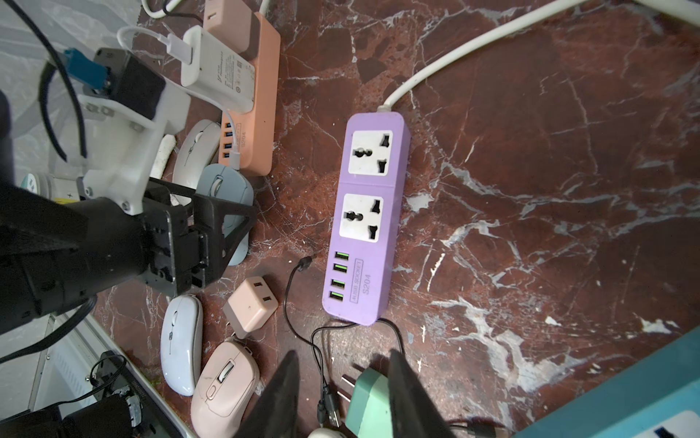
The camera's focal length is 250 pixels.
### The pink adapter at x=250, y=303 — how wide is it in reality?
5.1cm

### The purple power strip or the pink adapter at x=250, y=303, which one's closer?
The purple power strip

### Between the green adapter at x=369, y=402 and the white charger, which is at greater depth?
The white charger

